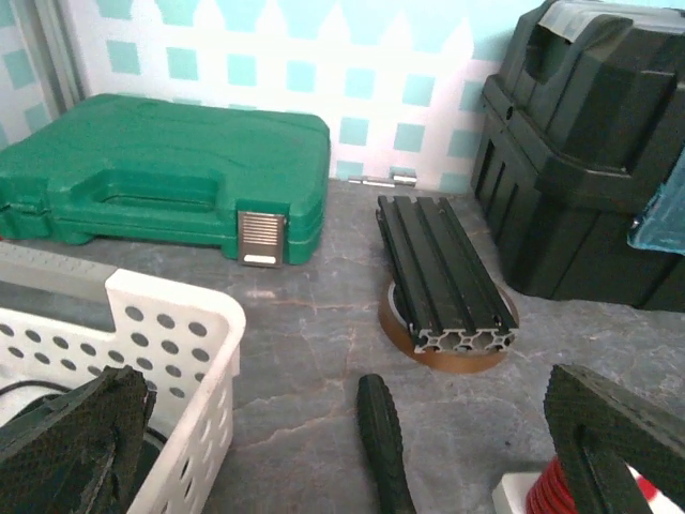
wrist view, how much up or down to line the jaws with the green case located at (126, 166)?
1.0 centimeters up
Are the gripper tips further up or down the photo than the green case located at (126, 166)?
down
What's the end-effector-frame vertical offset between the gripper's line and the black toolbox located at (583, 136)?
3.6 centimeters up
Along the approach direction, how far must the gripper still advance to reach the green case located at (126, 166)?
23.3 centimeters
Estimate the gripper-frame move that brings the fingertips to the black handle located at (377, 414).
0.3 centimeters right, 8.4 centimeters down, 8.7 centimeters forward
